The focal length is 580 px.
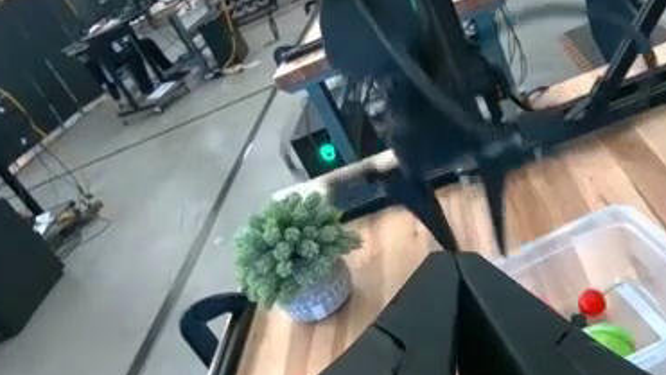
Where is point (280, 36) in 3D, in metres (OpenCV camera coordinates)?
(-0.426, -1.287, 5.044)

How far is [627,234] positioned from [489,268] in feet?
1.55

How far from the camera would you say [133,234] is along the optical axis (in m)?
3.28

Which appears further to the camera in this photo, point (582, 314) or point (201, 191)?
point (201, 191)

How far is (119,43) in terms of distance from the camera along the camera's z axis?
4927 mm

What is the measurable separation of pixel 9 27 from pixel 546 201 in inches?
186.08

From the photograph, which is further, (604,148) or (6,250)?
(6,250)

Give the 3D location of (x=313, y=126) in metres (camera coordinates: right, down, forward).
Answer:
(-0.061, -0.212, 2.043)

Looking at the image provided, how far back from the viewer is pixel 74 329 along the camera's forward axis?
269.1 centimetres

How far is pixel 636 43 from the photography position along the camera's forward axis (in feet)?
2.22

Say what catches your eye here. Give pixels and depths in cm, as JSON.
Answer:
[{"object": "plant", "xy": [293, 250], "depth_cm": 62.8}]

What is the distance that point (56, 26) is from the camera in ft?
15.74

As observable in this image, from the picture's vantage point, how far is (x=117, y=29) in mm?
4861

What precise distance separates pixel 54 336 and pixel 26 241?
68.6cm

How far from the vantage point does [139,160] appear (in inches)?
173.01

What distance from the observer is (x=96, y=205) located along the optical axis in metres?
3.74

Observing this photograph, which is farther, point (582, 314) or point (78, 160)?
point (78, 160)

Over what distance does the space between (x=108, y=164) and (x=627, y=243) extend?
4.60m
